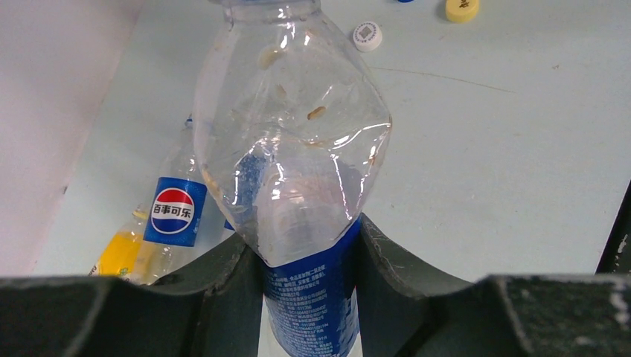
Please estimate how far the spot at (13,172) lies from the white cap near (367,35). Answer in centimeters. Answer in a sentence.
Measured point to point, the spot at (13,172) and the white cap near (367,35) are 58.2 cm apart.
Please estimate how far the spot at (48,193) lies from the spot at (406,236). Answer in centimeters. Answer in a sentence.
Measured point to point, the spot at (48,193) and the spot at (406,236) are 61.2 cm apart.
Please estimate how far the spot at (141,226) lies from the spot at (494,88). Answer in centimeters. Answer in a sentence.
Measured point to point, the spot at (141,226) and the spot at (494,88) are 43.0 cm apart.
Please estimate how far the spot at (157,238) lies from the spot at (150,226). Answer in centimeters. Answer in a sentence.
Measured point to point, the spot at (157,238) and the spot at (150,226) are 1.7 cm apart.
